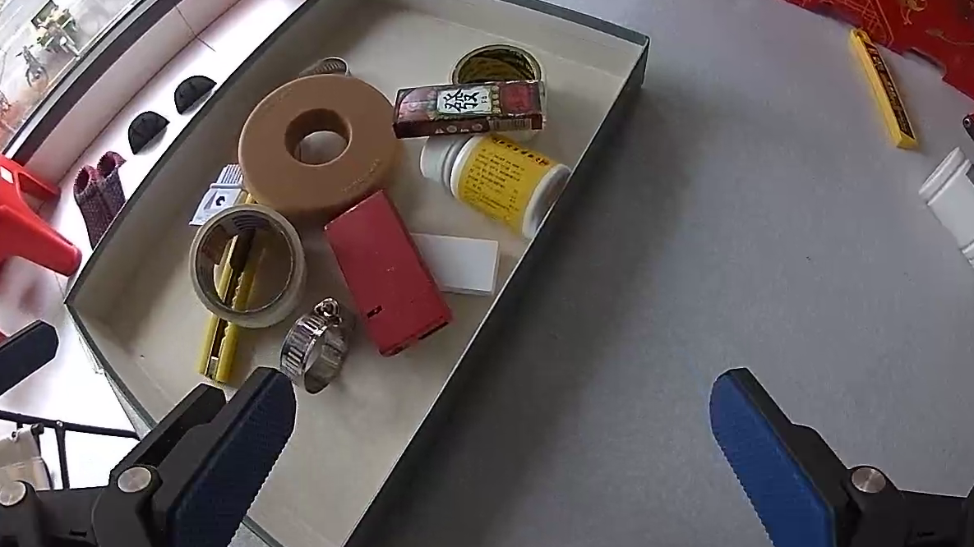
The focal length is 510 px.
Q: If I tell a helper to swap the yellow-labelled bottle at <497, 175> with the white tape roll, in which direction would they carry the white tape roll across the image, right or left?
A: Right
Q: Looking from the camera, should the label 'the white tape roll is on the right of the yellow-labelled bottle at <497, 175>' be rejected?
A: Yes
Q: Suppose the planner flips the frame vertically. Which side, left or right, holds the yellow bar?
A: Right
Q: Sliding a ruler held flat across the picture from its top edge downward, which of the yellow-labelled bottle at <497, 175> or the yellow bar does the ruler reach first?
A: The yellow bar
